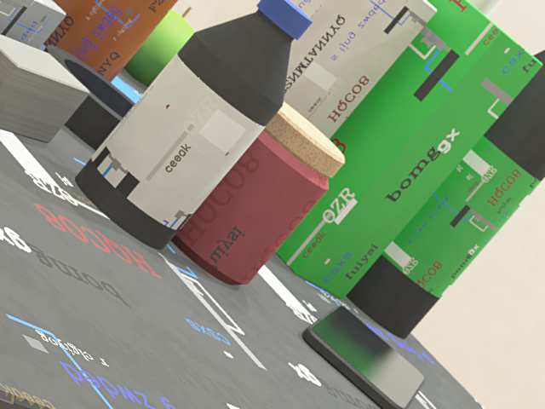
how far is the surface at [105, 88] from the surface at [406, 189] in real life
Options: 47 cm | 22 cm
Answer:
22 cm
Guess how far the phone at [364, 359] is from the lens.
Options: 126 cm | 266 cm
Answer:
126 cm
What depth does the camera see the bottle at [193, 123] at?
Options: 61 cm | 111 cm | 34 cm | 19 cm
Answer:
111 cm
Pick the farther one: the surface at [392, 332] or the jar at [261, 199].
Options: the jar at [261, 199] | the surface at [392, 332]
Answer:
the surface at [392, 332]
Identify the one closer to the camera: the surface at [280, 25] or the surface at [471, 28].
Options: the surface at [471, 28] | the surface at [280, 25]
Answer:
the surface at [280, 25]
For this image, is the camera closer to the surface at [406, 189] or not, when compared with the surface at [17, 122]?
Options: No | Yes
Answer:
No
